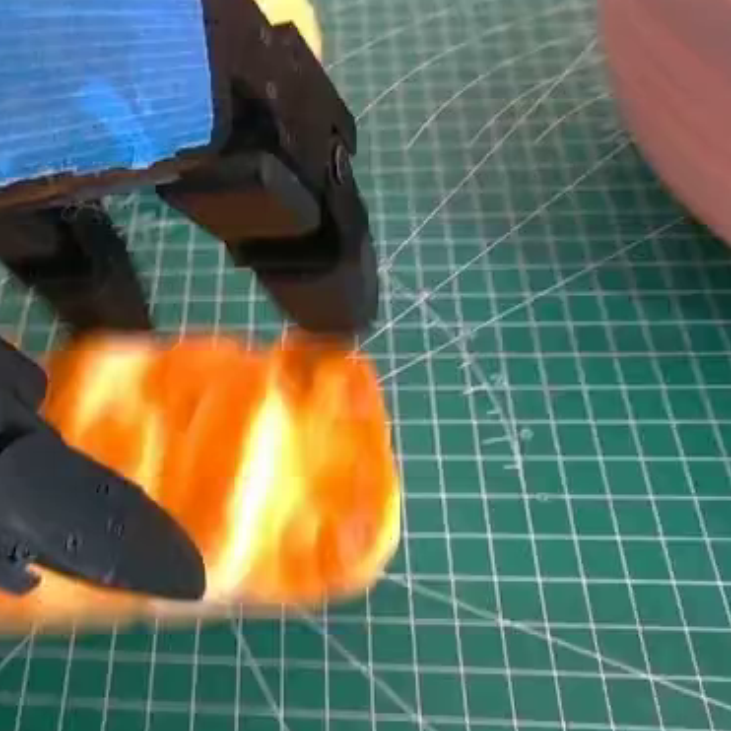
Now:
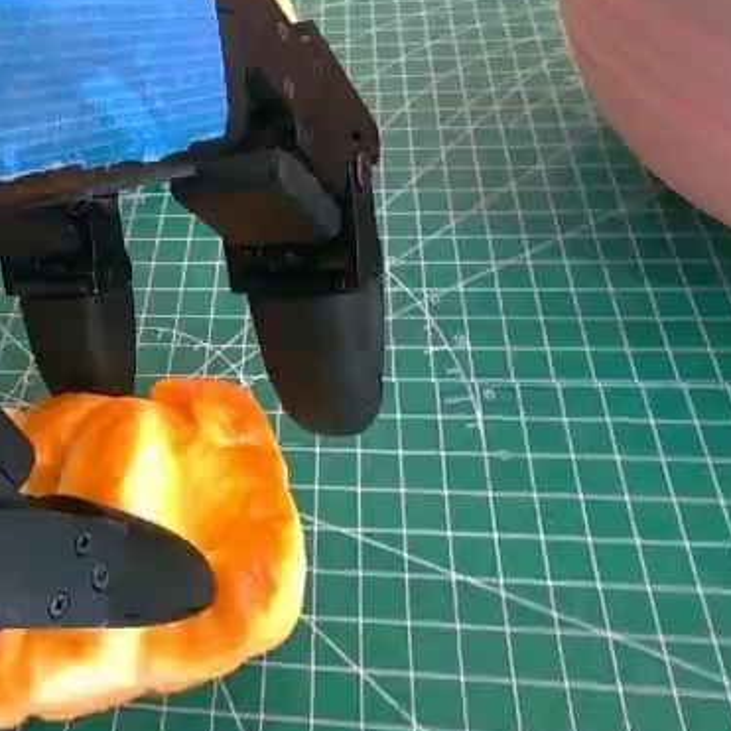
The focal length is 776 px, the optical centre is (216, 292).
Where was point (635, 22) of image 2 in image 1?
[686, 90]
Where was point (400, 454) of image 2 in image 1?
[446, 498]
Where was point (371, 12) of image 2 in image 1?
[387, 13]
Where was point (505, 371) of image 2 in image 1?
[543, 412]
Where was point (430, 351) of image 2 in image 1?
[469, 391]
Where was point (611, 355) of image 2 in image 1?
[644, 393]
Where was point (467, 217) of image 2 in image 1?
[499, 246]
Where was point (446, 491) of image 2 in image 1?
[491, 536]
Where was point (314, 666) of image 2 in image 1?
[377, 714]
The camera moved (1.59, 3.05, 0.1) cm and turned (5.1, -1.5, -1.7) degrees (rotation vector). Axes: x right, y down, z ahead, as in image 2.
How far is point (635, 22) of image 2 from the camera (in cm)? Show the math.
Match in image 1: (686, 90)
Lens distortion: small
Corrected for the turn = (686, 90) rotated by (-5.1, 1.5, 1.7) degrees = (710, 174)
Shift in y = 174 - 22 = 152 px
Pixels from centre = 174 - 292 = -118 px
Depth = (focal length * move down - pixels from centre * move ahead) / shift = (776 * 3.05 - (-118) * 0.1) / 152 = (2366.8 - (-11.8)) / 152 = 2378.6 / 152 = 15.6 cm
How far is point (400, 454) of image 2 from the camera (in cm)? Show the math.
Match in image 1: (446, 498)
Lens distortion: small
Corrected for the turn = (446, 498) rotated by (-5.1, 1.5, 1.7) degrees = (468, 583)
Shift in y = 583 - 454 = 129 px
Pixels from centre = 583 - 292 = 291 px
Depth = (focal length * move down - pixels from centre * move ahead) / shift = (776 * 3.05 - 291 * 0.1) / 129 = (2366.8 - 29.1) / 129 = 2337.7 / 129 = 18.1 cm
